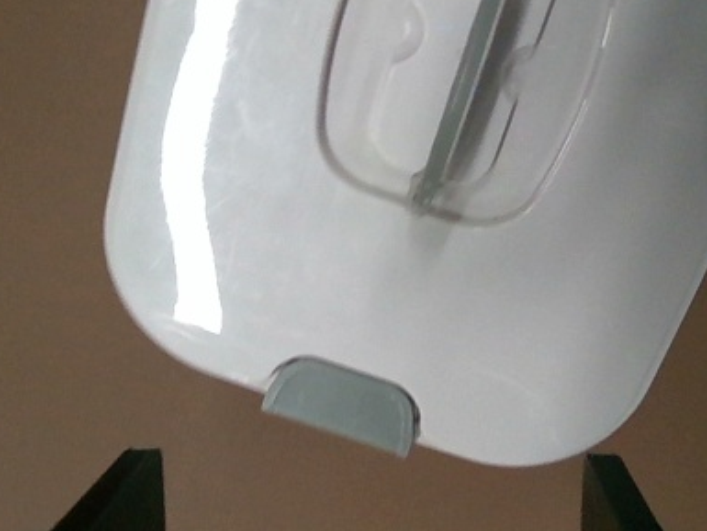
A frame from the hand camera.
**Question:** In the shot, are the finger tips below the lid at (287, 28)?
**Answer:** Yes.

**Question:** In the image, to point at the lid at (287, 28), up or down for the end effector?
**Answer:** Head up to aim at the lid.

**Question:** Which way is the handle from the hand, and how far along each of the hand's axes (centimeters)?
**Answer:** I'd say 3.0 centimetres right, 10.7 centimetres up and 11.1 centimetres forward.

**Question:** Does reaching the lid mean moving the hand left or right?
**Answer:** Should be left.

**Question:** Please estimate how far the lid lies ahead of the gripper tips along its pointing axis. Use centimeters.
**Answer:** Close to 11.3 centimetres.

